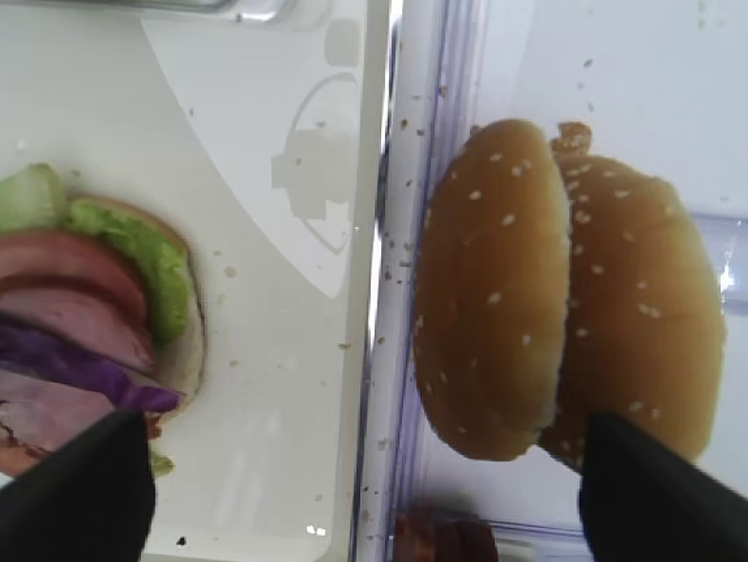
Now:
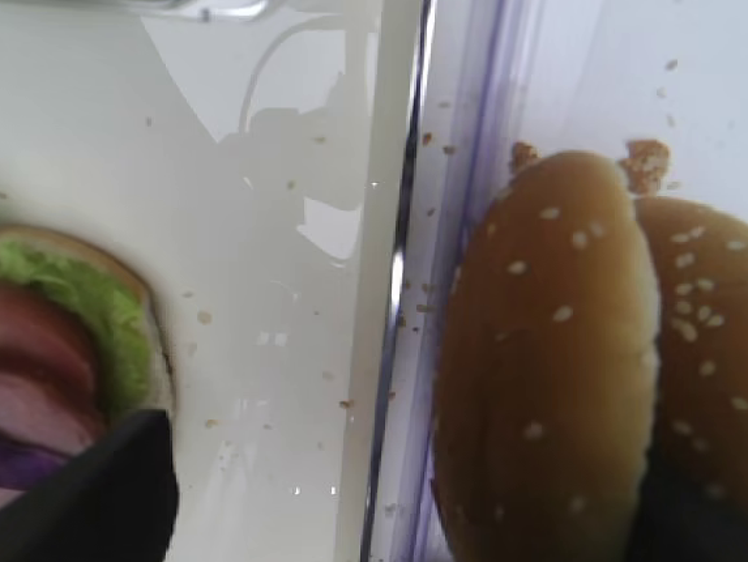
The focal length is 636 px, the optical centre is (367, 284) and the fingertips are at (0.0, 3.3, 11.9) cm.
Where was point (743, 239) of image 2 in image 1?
[614, 171]
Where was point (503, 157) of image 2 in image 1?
[463, 136]
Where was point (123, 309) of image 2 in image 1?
[168, 257]
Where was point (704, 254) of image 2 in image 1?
[586, 180]
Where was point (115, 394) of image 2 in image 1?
[161, 327]
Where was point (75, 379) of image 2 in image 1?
[132, 306]
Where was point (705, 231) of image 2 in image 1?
[591, 167]
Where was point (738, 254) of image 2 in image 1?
[609, 178]
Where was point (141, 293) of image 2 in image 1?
[182, 249]
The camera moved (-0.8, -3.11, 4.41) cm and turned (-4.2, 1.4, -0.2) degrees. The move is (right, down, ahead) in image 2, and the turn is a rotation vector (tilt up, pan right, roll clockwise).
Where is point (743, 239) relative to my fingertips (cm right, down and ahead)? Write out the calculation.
Same point in image 1: (614, 171)
Lens distortion: small
Without the rotation = (614, 171) rotated by (4.2, -1.4, 0.2) degrees = (600, 124)
Shift in x = 600 − 743 = -143 px
Pixels from centre = 600 − 367 = 233 px
Depth = (focal length × move right − pixels from centre × move ahead) ÷ shift = (636 × (-0.8) − 233 × 4.41) ÷ (-143) = (-508.8 − 1027.53) ÷ (-143) = -1536.33 ÷ (-143) = 10.7 cm
Right of the camera = (x − centre x) × depth ÷ focal length = (743 − 367) × 10.7 ÷ 636 = 6.3 cm
Down from the camera = (y − centre y) × depth ÷ focal length = (239 − 284) × 10.7 ÷ 636 = -0.8 cm
From the fingertips = (right, down, depth) − fingertips = (6.3, -0.8, 10.7) − (0.0, 3.3, 11.9) = (6.3, -4.1, -1.2) cm
Between the fingers? no
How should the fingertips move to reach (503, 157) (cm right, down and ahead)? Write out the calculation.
Same point in image 1: (463, 136)
Lens distortion: small
Without the rotation = (463, 136) rotated by (4.2, -1.4, 0.2) degrees = (450, 87)
Shift in y = 87 − 157 = -70 px
Pixels from centre = 87 − 284 = -197 px
Depth = (focal length × move down − pixels from centre × move ahead) ÷ shift = (636 × (-3.11) − (-197) × 4.41) ÷ (-70) = (-1977.96 − (-868.77)) ÷ (-70) = -1109.19 ÷ (-70) = 15.8 cm
Right of the camera = (x − centre x) × depth ÷ focal length = (503 − 367) × 15.8 ÷ 636 = 3.4 cm
Down from the camera = (y − centre y) × depth ÷ focal length = (157 − 284) × 15.8 ÷ 636 = -3.2 cm
From the fingertips = (right, down, depth) − fingertips = (3.4, -3.2, 15.8) − (0.0, 3.3, 11.9) = (3.4, -6.5, 3.9) cm
Between the fingers? no
